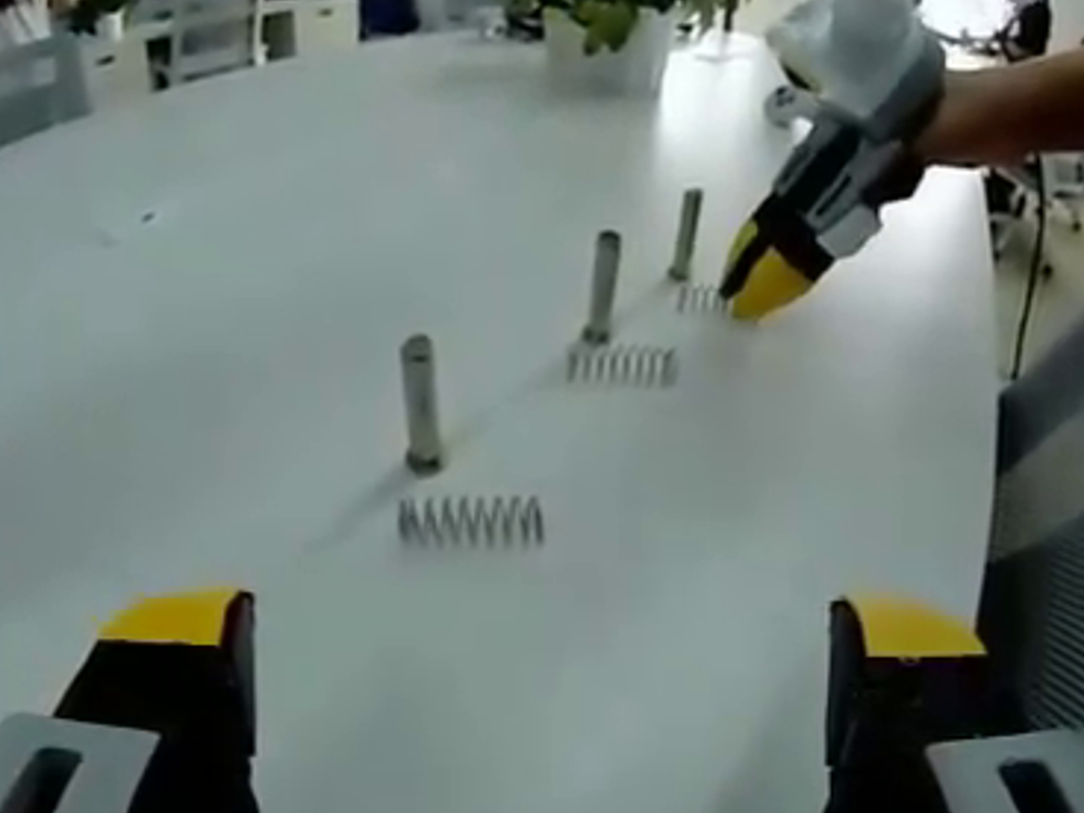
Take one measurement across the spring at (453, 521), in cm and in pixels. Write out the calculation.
Physical size: about 5.4 cm
Edges: (399, 521), (543, 521)
Size in the image = 543 - 399 = 144 px
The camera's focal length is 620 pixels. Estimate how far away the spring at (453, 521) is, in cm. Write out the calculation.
Distance from the camera = focal length * physical size / size in the image = 620 * 5.4 / 144 = 23.2 cm
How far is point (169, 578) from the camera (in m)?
0.181
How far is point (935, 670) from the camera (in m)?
0.073
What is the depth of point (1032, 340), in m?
1.856
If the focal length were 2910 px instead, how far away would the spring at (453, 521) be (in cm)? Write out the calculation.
Distance from the camera = focal length * physical size / size in the image = 2910 * 5.4 / 144 = 109.1 cm
